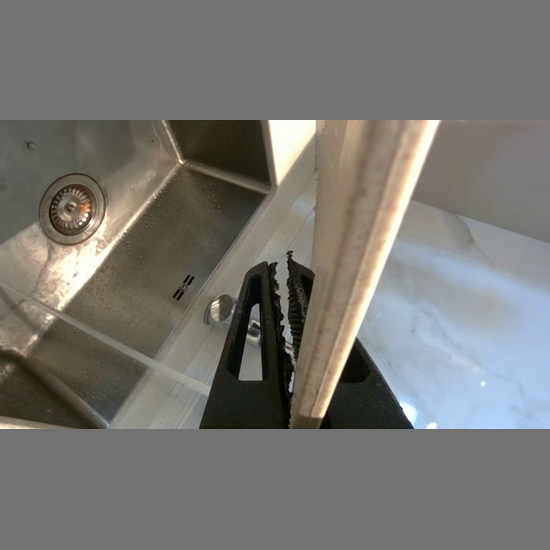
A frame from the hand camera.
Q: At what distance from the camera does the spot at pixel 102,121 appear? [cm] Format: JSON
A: {"answer_cm": 52}
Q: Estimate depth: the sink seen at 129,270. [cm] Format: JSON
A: {"answer_cm": 61}
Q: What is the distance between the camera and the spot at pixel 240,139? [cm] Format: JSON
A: {"answer_cm": 60}
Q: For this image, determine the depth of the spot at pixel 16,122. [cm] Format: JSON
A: {"answer_cm": 41}
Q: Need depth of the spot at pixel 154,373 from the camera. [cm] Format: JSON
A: {"answer_cm": 53}
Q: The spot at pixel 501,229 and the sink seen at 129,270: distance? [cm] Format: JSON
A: {"answer_cm": 71}
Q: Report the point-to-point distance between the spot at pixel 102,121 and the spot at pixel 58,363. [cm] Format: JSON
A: {"answer_cm": 39}
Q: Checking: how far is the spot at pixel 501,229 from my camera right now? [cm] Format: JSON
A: {"answer_cm": 72}
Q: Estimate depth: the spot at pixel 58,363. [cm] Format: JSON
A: {"answer_cm": 53}
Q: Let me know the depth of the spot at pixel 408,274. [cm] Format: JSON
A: {"answer_cm": 68}
